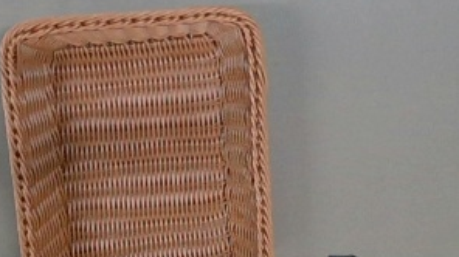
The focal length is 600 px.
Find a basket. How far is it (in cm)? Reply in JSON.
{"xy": [137, 110], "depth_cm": 62.0}
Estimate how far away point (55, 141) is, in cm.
61.9
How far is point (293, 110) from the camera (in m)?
0.62
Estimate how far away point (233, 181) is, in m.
0.62
